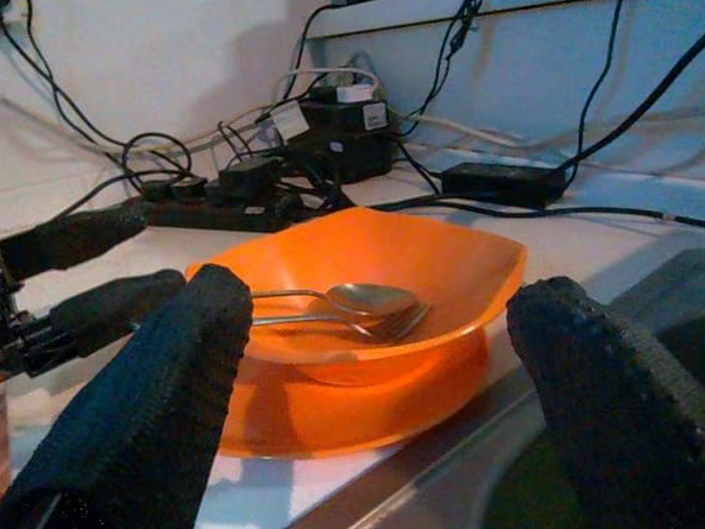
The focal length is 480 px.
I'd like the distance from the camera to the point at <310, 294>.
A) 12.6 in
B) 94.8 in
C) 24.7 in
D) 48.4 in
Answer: A
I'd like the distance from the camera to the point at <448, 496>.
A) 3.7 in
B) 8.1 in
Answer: B
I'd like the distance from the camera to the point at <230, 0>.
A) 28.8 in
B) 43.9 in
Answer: A
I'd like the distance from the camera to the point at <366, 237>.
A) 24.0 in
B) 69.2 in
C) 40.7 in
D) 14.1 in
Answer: D
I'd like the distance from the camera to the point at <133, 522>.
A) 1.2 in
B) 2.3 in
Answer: B
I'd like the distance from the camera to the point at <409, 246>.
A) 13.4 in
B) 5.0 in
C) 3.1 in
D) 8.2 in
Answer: A
